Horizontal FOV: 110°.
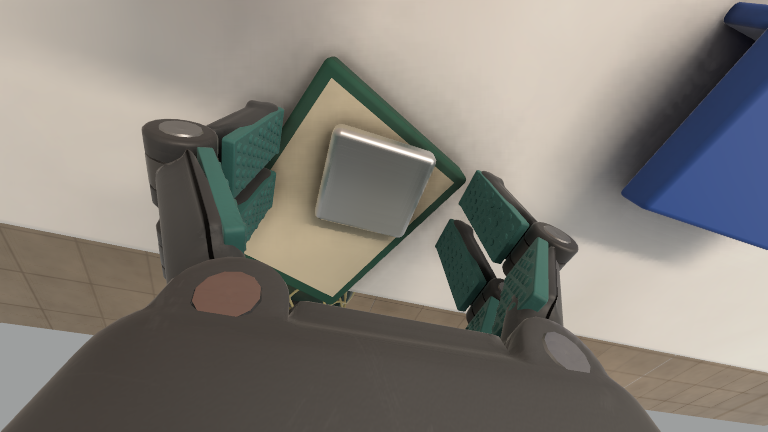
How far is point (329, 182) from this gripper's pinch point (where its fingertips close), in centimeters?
2.1

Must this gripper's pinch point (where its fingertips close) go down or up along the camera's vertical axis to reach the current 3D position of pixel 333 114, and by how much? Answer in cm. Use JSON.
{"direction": "up", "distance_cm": 3.7}

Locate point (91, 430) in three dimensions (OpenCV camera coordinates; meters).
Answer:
(-0.023, 0.017, 0.021)

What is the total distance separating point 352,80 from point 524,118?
0.093m

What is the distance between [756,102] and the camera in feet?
0.354

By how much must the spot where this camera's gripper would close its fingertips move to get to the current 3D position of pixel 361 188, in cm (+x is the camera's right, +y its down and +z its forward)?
(-0.5, -0.4, 0.2)

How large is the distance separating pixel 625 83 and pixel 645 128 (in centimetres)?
3.2

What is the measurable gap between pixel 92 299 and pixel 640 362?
373.6cm

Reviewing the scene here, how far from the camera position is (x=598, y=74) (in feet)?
0.440

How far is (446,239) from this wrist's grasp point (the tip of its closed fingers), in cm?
4.8

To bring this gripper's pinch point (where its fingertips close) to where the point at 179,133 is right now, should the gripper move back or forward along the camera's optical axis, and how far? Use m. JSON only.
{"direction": "back", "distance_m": 0.062}

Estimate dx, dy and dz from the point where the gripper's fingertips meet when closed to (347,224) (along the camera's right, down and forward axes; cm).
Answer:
(-1.3, 1.4, 1.3)

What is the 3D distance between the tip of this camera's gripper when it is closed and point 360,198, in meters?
0.007

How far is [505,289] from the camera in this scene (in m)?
0.087

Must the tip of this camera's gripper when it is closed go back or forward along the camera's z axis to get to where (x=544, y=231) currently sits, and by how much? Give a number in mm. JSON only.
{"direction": "back", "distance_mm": 37}

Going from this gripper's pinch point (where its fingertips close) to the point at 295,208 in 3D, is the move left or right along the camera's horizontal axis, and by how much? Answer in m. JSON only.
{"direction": "left", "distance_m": 0.043}

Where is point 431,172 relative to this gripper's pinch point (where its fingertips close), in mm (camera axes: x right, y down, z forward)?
(29, -11, 0)

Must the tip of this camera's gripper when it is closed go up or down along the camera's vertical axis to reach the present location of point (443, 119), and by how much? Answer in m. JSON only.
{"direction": "up", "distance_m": 0.042}

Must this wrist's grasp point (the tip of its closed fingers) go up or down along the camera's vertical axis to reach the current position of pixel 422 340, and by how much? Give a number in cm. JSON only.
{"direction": "down", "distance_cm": 2.9}

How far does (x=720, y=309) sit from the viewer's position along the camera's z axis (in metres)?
0.243
